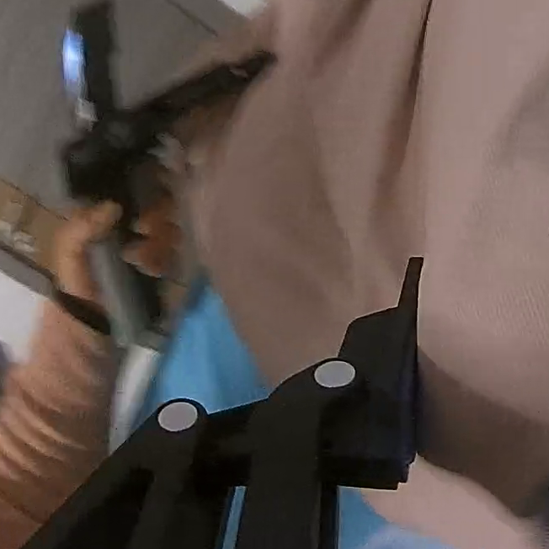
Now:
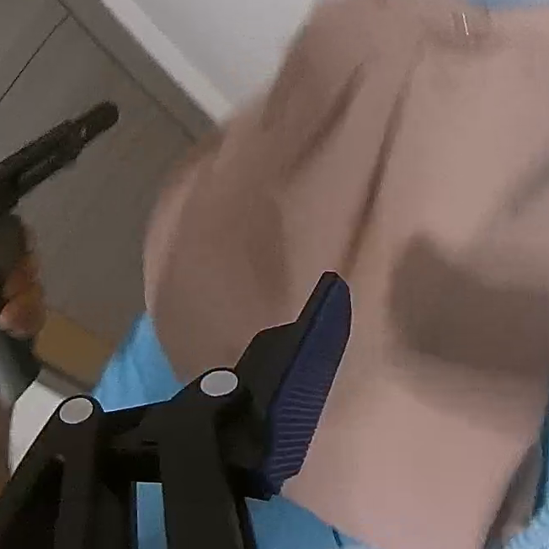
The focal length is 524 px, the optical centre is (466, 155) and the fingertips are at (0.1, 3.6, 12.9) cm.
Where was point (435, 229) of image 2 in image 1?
[483, 98]
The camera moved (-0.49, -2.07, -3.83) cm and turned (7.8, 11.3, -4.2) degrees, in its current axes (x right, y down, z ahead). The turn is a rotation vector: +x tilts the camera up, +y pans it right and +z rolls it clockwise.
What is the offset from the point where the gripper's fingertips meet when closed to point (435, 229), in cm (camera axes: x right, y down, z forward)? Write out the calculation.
In image 1: (483, 98)
Lens distortion: small
Corrected for the turn = (483, 98) rotated by (-7.8, -11.3, 4.2) degrees = (381, 167)
Parallax in y = 167 − 229 = -62 px
Pixels from centre = 167 − 155 = 12 px
Depth = (focal length × move down − pixels from centre × move ahead) / parallax = (524 × (-2.07) − 12 × (-3.83)) / (-62) = (-1084.68 − (-45.96)) / (-62) = -1038.72 / (-62) = 16.8 cm
Right of the camera = (x − centre x) × depth / focal length = (435 − 466) × 16.8 / 524 = -1.0 cm
Down from the camera = (y − centre y) × depth / focal length = (229 − 155) × 16.8 / 524 = 2.4 cm
From the fingertips = (right, down, depth) − fingertips = (-1.0, 2.4, 16.8) − (0.1, 3.6, 12.9) = (-1.1, -1.2, 3.9) cm
Between the fingers? no
